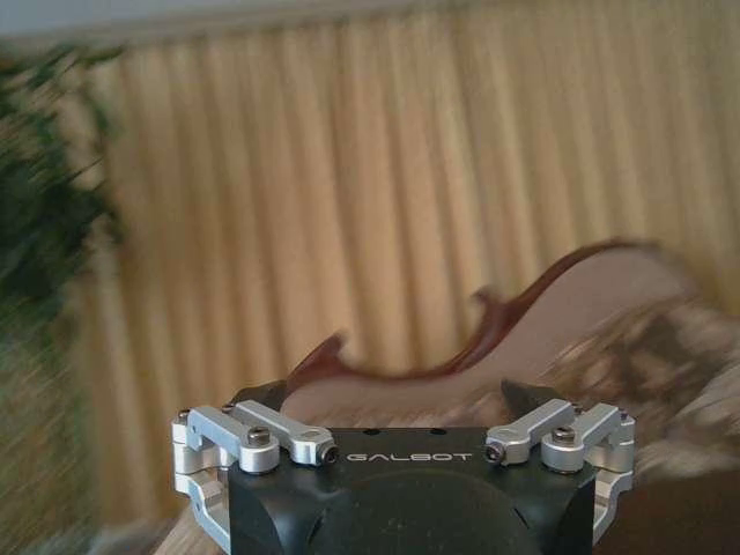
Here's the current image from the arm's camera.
[INFO] depth to the surface at (x=29, y=309): 4.8 ft
[INFO] the surface at (x=326, y=401) distance to camera: 5.2 ft
[INFO] far object the surface at (x=36, y=123) vs the surface at (x=643, y=113): The surface at (x=643, y=113)
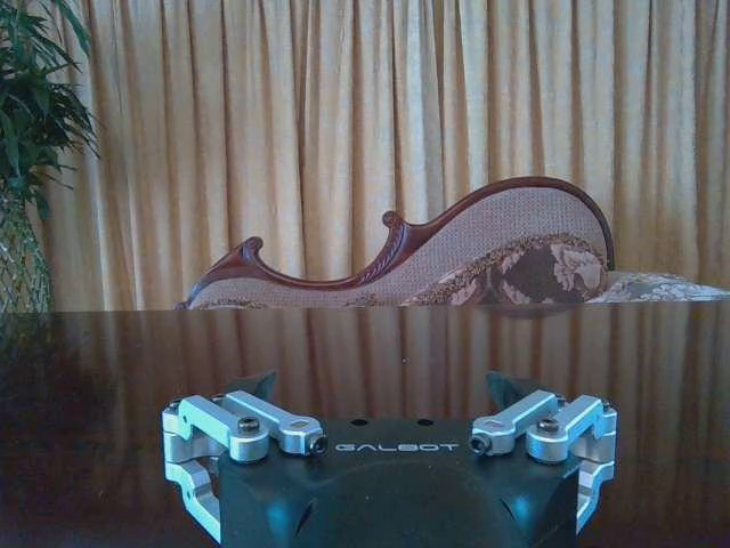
[INFO] depth to the surface at (x=418, y=98): 7.1 ft
[INFO] the surface at (x=208, y=142) distance to camera: 7.6 ft
[INFO] far object the surface at (x=211, y=287) vs the surface at (x=148, y=201): The surface at (x=148, y=201)
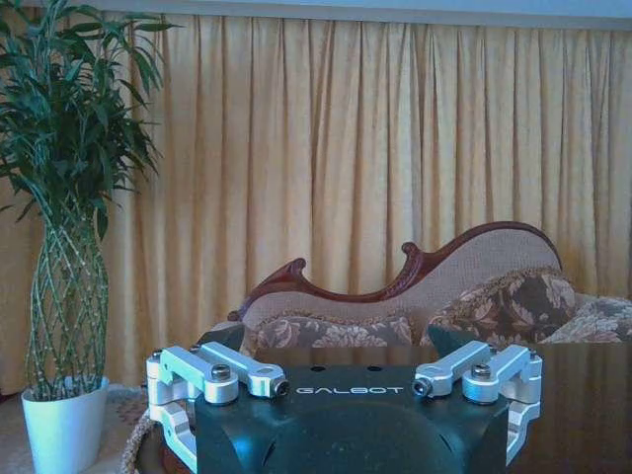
[INFO] depth to the surface at (x=28, y=236): 7.7 ft
[INFO] the surface at (x=532, y=146) distance to camera: 8.4 ft
[INFO] far object the surface at (x=610, y=215) vs the surface at (x=551, y=457): The surface at (x=610, y=215)
